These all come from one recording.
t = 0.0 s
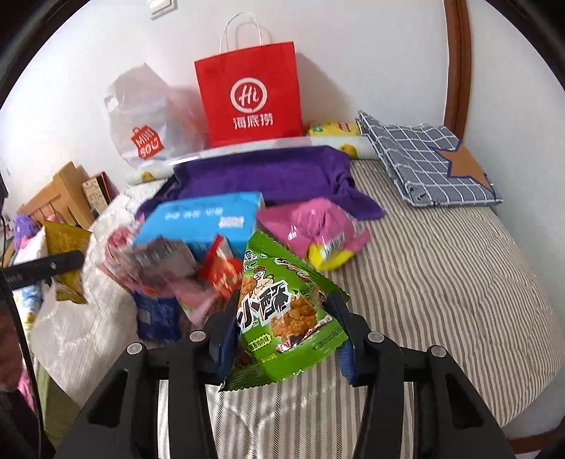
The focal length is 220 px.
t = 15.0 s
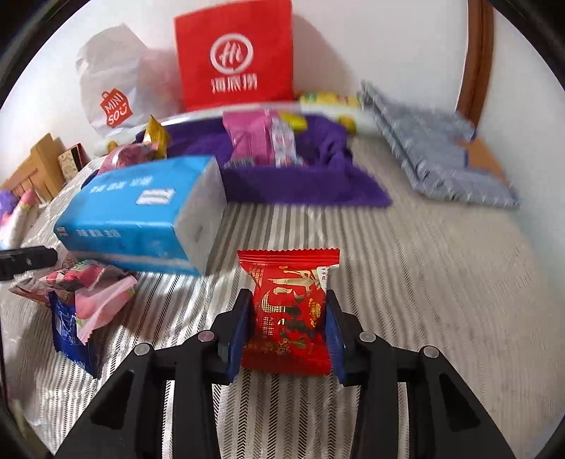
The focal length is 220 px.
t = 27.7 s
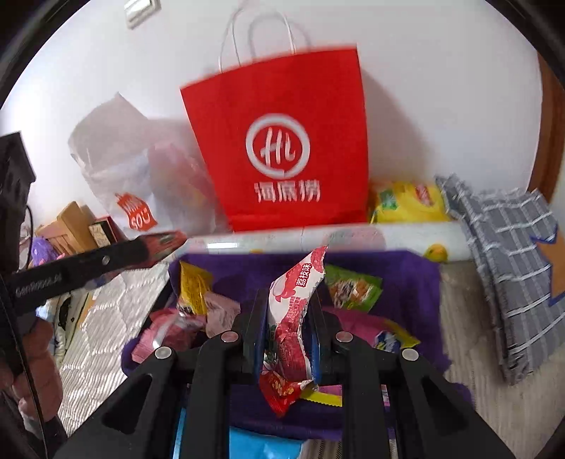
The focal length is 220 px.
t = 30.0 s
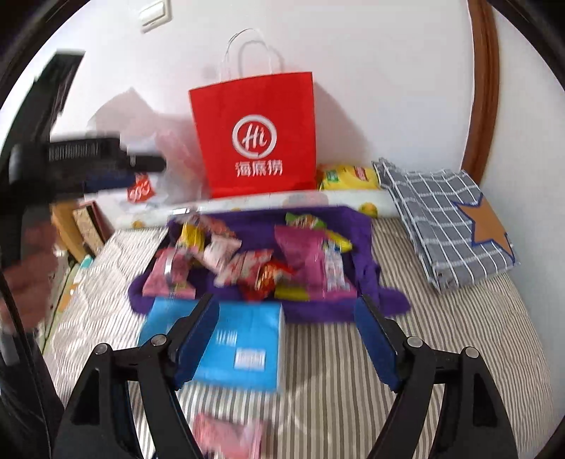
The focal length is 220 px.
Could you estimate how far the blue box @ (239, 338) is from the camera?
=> 17.8 cm, roughly.
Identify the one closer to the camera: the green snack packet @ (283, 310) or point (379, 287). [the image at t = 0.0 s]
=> It's the green snack packet @ (283, 310).
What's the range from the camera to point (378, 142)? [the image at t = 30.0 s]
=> Point (378, 142) sits about 45.4 cm away.
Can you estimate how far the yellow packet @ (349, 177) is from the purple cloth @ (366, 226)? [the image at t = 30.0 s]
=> It comes to 14.7 cm.
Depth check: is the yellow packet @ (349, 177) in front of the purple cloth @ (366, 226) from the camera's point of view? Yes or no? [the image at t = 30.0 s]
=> No.
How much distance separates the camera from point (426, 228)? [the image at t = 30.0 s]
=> I'd estimate 29.2 cm.
